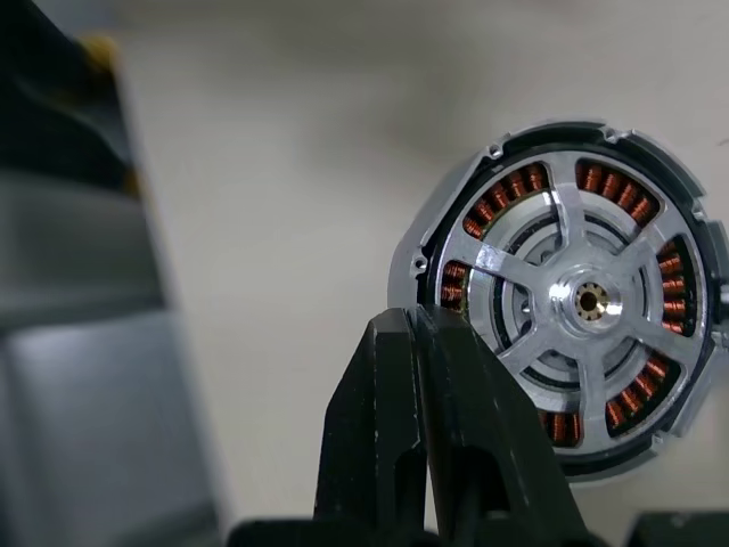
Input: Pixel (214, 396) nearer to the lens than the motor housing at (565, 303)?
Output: no
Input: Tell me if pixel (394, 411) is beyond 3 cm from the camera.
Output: yes
